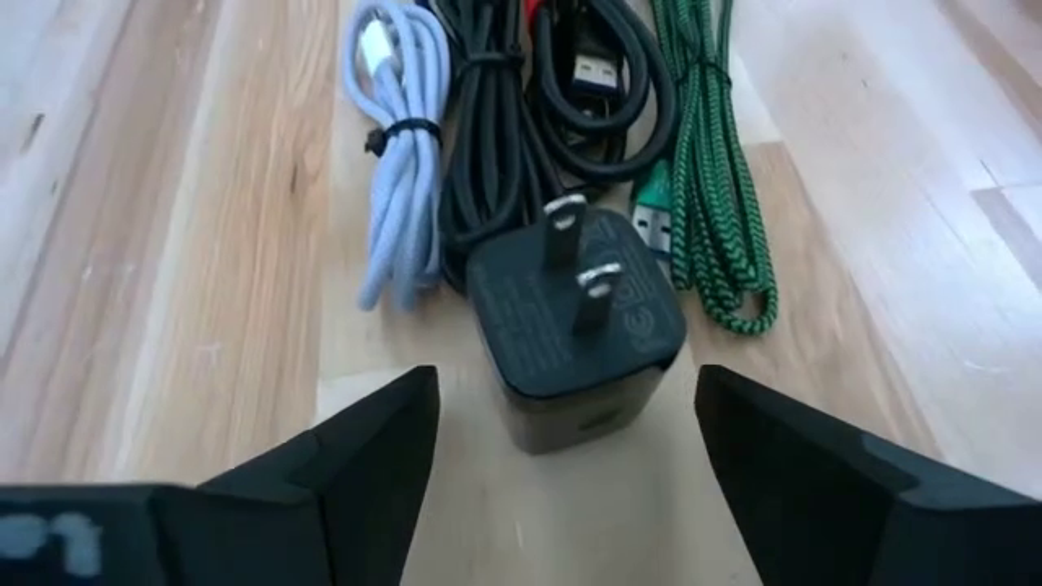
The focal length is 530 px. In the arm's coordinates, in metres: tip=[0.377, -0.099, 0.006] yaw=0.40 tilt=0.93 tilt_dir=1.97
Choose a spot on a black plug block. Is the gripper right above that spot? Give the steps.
Black plug block: pixel (573, 326)
Going straight down, the gripper lands at: (573, 390)
Offset right in the image ≈ -0.001 m
Offset up in the image ≈ -0.001 m
Image right, in the arm's axes = (cos(yaw), sin(yaw)) = (cos(0.40), sin(0.40)) = (0.921, 0.389)
Image up, in the arm's axes = (-sin(yaw), cos(yaw)) = (-0.389, 0.921)
Move = offset right · image right + offset up · image up = -0.001 · (0.921, 0.389) + (-0.001) · (-0.389, 0.921) = (-0.001, -0.001) m
New position = tip + move = (0.377, -0.099) + (-0.001, -0.001) = (0.376, -0.100) m
Distance to move = √((-0.001)² + (-0.001)²) = 0.001 m
Lined up (within 0.02 m)? 0.001 < 0.02, so yes
